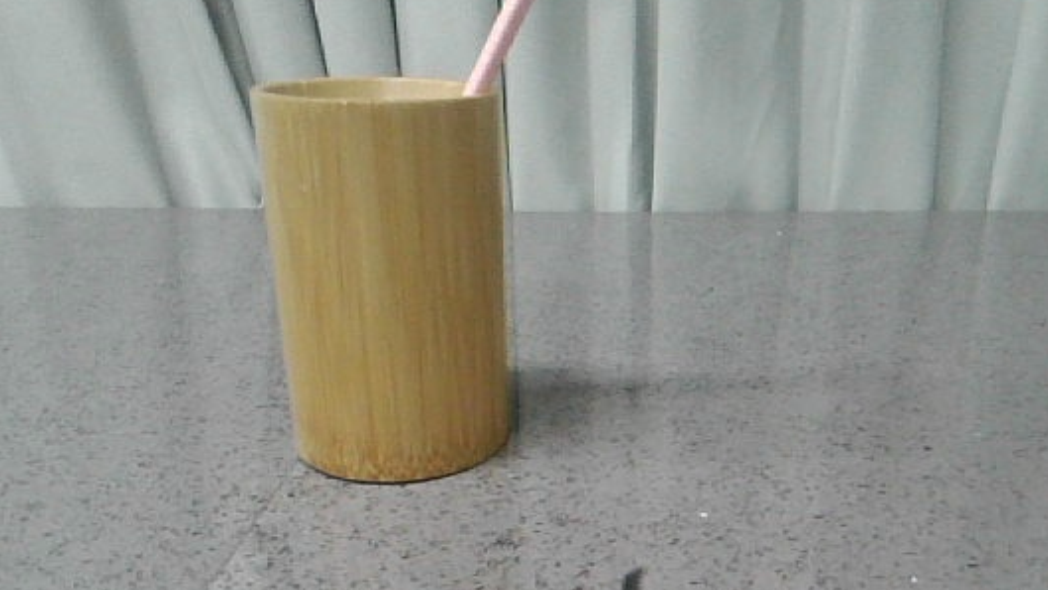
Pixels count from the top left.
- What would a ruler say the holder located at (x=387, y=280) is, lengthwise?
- around 149mm
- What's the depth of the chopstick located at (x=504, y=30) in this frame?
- around 324mm
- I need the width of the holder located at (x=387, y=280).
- around 76mm
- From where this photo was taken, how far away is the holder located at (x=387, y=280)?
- around 316mm
